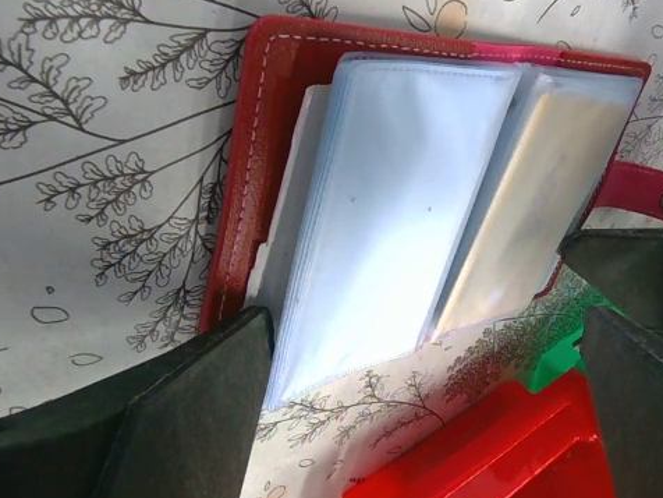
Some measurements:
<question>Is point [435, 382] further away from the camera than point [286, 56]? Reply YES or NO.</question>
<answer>YES</answer>
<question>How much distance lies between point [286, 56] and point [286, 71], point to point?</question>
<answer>roughly 0.003 metres</answer>
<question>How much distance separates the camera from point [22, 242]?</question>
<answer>Approximately 0.115 metres.</answer>
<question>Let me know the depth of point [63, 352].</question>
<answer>I'd say 0.133 metres.</answer>
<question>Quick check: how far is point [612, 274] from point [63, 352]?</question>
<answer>About 0.187 metres apart.</answer>
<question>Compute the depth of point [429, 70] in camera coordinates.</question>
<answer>Somewhere near 0.128 metres.</answer>
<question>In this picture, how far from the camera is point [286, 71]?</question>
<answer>Estimated at 0.116 metres.</answer>
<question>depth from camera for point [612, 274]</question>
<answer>0.222 metres or so.</answer>
